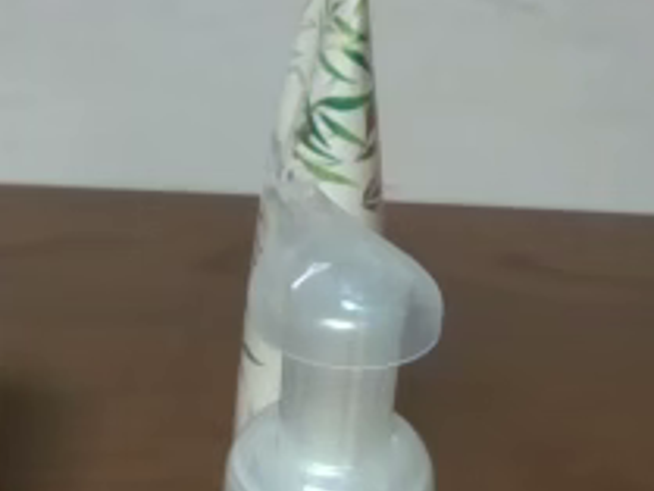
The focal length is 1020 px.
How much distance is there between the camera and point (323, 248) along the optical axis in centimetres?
18.0

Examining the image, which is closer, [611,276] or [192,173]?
[611,276]

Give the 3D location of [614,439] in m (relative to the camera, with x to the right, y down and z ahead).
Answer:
(0.123, 0.083, 0.424)

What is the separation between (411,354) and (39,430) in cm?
26.3

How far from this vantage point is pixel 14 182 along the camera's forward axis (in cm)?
61.0

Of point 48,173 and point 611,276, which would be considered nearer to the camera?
point 611,276

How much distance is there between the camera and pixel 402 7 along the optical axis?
0.571 m

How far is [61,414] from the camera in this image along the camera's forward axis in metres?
0.413

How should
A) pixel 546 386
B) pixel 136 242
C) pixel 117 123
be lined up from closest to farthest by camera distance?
1. pixel 546 386
2. pixel 136 242
3. pixel 117 123

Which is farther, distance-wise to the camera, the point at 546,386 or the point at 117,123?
the point at 117,123

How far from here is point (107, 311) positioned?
19.21 inches

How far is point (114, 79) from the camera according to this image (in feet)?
1.914

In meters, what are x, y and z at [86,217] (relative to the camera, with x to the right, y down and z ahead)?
(-0.135, -0.015, 0.578)

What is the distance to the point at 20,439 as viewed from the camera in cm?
39.7

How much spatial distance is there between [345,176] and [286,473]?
3.80 inches

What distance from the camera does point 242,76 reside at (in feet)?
1.923

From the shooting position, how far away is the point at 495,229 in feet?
1.974

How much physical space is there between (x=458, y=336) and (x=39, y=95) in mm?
277

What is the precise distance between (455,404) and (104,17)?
29.2 centimetres

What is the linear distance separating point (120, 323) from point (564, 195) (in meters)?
0.294

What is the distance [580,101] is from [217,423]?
1.024 ft

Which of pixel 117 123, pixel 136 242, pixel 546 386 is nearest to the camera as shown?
pixel 546 386

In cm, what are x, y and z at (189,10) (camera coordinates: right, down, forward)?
(-7.4, -12.7, 56.8)
